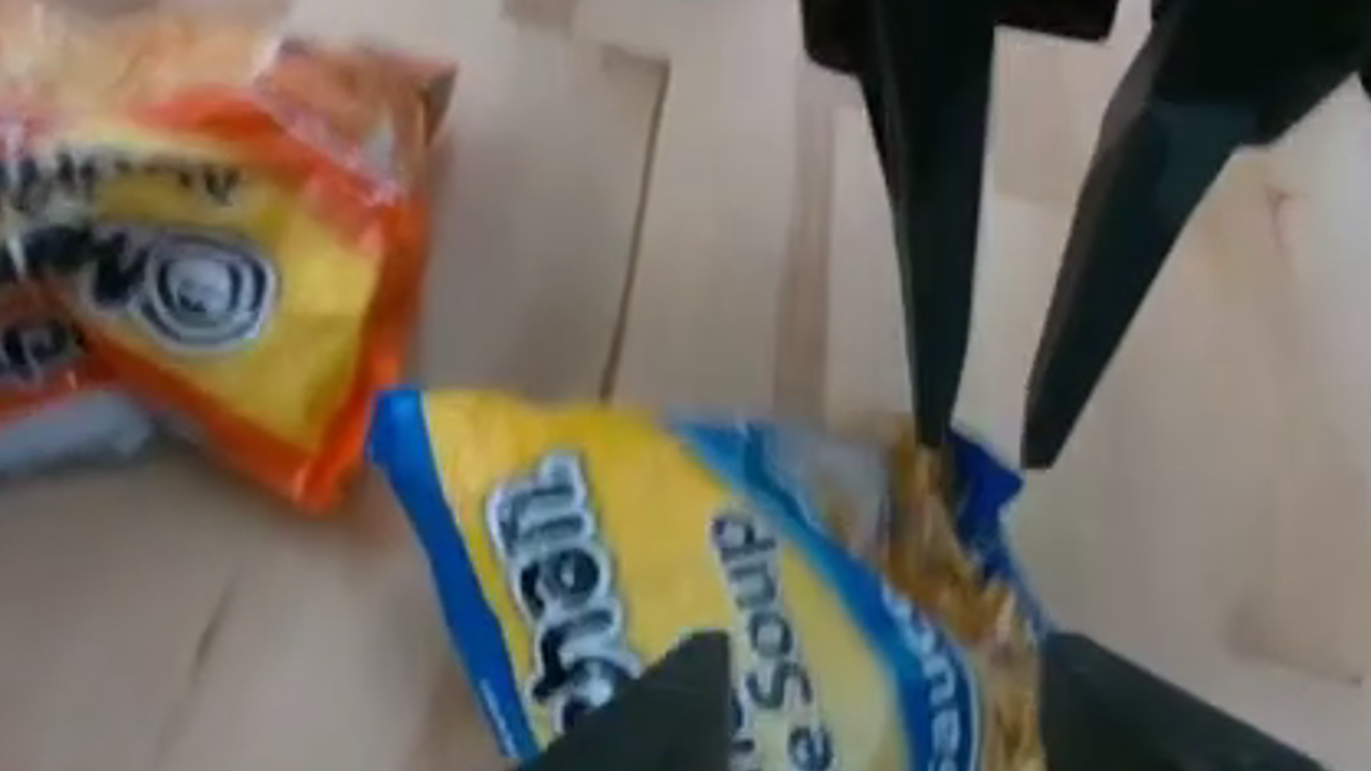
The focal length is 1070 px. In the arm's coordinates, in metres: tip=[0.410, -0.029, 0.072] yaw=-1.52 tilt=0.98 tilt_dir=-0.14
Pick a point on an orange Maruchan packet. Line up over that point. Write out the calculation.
Orange Maruchan packet: at (116, 198)
Where the gripper would land: (817, 767)
Error right in the picture ~ -0.105 m
Error up in the picture ~ 0.077 m
Picture right, in the arm's axes = (cos(yaw), sin(yaw)) = (cos(-1.52), sin(-1.52)) = (0.051, -0.999)
Picture up, in the arm's axes = (-sin(yaw), cos(yaw)) = (0.999, 0.051)
Move = error right * picture right + error up * picture up = -0.105 * (0.051, -0.999) + 0.077 * (0.999, 0.051) = (0.072, 0.109) m
New position = tip + move = (0.410, -0.029) + (0.072, 0.109) = (0.482, 0.080) m
Length of the move = sqrt(0.072**2 + 0.109**2) = 0.131 m
Already lined up (within 0.02 m)? 0.131 >= 0.02, so no
